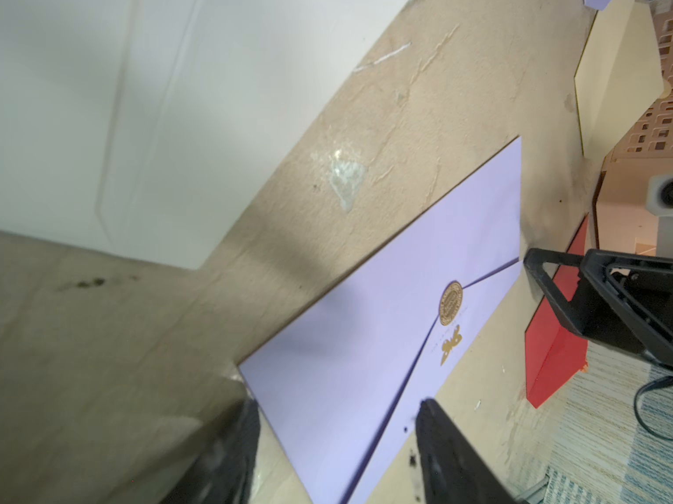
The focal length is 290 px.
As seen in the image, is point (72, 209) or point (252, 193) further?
point (252, 193)

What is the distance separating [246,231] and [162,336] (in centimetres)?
3.3

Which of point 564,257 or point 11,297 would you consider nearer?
point 11,297

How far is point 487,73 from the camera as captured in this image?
0.151m

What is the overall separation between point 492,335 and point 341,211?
183 mm

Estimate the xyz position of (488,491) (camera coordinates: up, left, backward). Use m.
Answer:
(-0.050, -0.034, -0.065)

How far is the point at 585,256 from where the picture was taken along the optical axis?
0.667 ft

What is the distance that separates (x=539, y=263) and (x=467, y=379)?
0.114 meters

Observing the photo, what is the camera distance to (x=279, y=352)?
101 mm

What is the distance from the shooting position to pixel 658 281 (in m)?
0.194

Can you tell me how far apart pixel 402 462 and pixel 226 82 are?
193mm

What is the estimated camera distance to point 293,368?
106mm

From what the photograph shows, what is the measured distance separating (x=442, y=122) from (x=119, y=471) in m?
0.161

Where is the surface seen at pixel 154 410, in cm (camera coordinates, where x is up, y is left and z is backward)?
(-3.9, 4.8, -7.9)

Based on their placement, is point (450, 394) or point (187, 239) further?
point (450, 394)

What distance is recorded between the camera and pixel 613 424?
56.3cm

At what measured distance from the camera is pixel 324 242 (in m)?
0.104

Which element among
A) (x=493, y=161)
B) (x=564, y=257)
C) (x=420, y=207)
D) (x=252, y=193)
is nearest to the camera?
(x=252, y=193)

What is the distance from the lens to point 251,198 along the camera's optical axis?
83 mm

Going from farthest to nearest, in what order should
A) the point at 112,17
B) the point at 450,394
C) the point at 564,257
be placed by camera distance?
1. the point at 564,257
2. the point at 450,394
3. the point at 112,17

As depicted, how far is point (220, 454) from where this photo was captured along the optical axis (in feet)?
0.230

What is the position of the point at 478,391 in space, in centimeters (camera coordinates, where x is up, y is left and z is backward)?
(-10.1, -11.0, -22.8)

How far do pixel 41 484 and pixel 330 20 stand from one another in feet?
0.431
